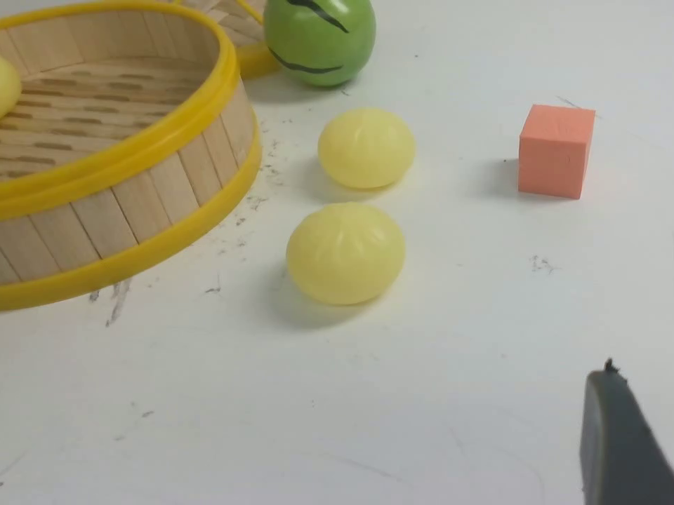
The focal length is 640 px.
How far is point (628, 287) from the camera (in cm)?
30.2
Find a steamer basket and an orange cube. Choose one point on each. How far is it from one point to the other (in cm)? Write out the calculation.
Steamer basket: pixel (140, 204), depth ~ 30.9 cm
Orange cube: pixel (554, 150), depth ~ 33.0 cm
Offset in the image plane ~ 20.7 cm
Depth offset = 33.0 - 30.9 = 2.1 cm
Straight-line distance = sqrt(offset in the image plane**2 + depth offset**2) = sqrt(20.7**2 + 2.1**2) = 20.8 cm
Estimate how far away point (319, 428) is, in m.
0.26
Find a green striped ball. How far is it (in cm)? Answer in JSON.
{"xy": [319, 38], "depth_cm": 40.4}
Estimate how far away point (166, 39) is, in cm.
41.3
